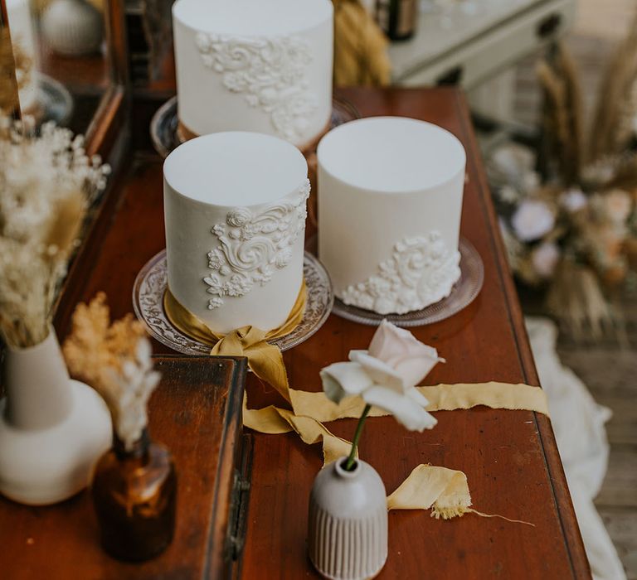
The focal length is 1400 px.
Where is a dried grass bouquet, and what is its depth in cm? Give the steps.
Location: (114, 364)
Edge pixels: (89, 304), (140, 435)
Span in the image = √((140 - 89)² + (435 - 304)²) = 141 px
Physical span ≈ 10.1 cm
Distance from the camera = focal length × physical span / span in the image = 1400 × 10.1 / 141 = 100.3 cm
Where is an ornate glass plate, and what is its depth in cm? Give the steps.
Location: (172, 122)
Edge pixels: (150, 130), (357, 112)
Span in the image = √((357 - 150)² + (130 - 112)²) = 208 px
Physical span ≈ 23.5 cm
Distance from the camera = focal length × physical span / span in the image = 1400 × 23.5 / 208 = 158.2 cm
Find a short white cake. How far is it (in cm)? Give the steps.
Location: (236, 228)
Edge pixels: (233, 132), (238, 327)
Span in the image = √((238 - 233)² + (327 - 132)²) = 195 px
Physical span ≈ 17.5 cm
Distance from the camera = focal length × physical span / span in the image = 1400 × 17.5 / 195 = 125.6 cm
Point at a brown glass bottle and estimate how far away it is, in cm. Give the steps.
Location: (136, 500)
Edge pixels: (134, 561), (144, 430)
Span in the image = √((144 - 134)² + (561 - 430)²) = 131 px
Physical span ≈ 9.5 cm
Distance from the camera = focal length × physical span / span in the image = 1400 × 9.5 / 131 = 101.5 cm
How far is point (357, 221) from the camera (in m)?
1.334
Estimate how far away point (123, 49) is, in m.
1.638
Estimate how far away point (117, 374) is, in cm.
98.2
